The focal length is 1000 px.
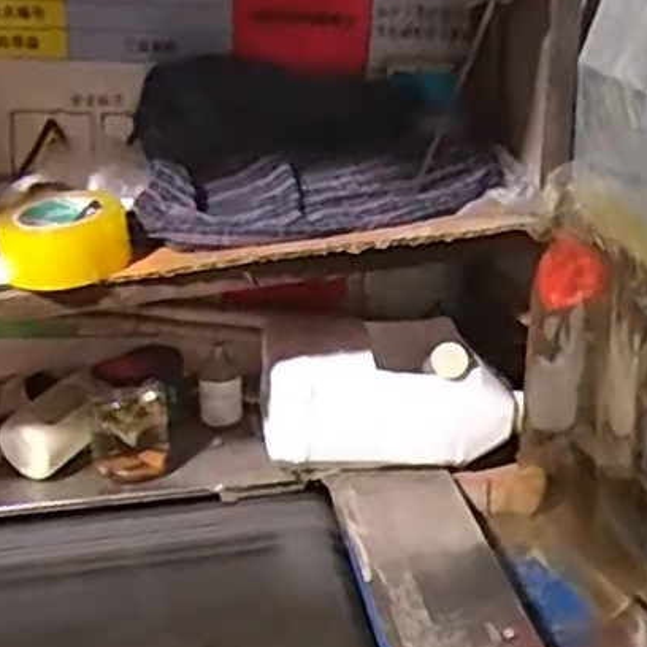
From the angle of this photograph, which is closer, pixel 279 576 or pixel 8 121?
pixel 279 576

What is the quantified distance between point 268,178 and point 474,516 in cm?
43.7

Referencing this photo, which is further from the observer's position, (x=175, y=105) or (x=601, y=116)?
(x=175, y=105)

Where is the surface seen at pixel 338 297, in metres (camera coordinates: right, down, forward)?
(0.017, -0.031, 1.182)

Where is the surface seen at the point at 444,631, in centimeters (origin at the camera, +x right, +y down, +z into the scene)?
(10.3, 26.4, 85.5)

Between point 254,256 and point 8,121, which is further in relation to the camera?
point 8,121

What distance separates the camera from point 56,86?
1.041m

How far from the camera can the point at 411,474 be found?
1.078 metres

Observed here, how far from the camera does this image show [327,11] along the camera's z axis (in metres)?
1.073

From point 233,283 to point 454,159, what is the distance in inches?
10.73

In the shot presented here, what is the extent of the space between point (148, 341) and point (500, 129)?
0.472 m

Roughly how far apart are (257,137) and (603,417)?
458 millimetres

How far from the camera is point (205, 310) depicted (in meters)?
1.145

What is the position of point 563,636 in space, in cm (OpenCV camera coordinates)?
(22.7, 29.6, 94.9)

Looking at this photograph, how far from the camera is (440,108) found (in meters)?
1.083

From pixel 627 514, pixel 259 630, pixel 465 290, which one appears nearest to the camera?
pixel 259 630

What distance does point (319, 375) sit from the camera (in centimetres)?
102.9

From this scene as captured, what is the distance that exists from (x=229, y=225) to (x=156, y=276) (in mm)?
93

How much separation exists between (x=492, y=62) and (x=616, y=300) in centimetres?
33.0

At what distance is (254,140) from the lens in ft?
3.521

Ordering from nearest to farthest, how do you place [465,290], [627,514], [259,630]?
[259,630]
[627,514]
[465,290]

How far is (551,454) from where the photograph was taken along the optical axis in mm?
1081

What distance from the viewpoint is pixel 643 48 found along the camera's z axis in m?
0.810
